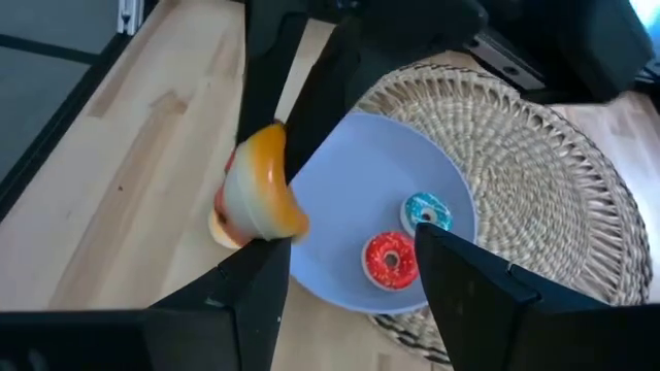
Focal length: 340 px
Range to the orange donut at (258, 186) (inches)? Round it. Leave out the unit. 3
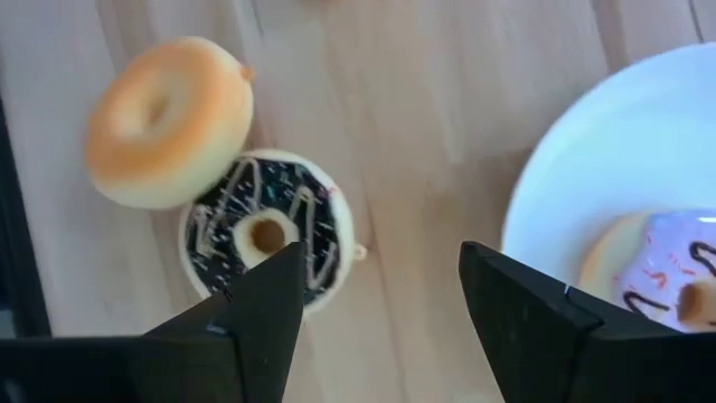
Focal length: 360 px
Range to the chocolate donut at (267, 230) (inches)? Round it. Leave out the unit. 7
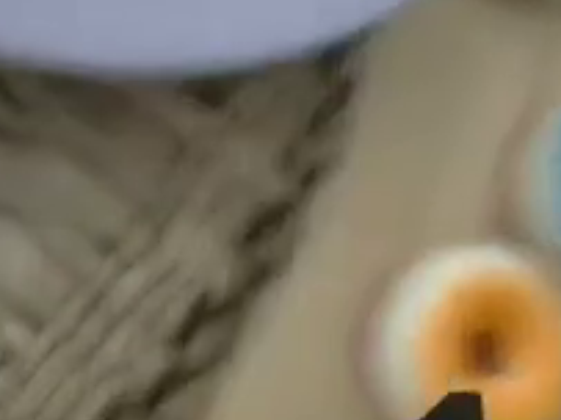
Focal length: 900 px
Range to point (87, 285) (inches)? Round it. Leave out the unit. 7
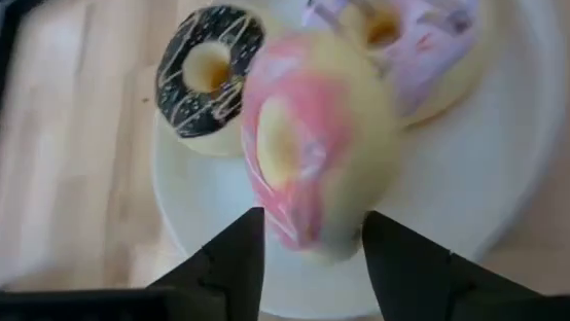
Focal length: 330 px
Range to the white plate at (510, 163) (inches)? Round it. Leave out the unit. 5
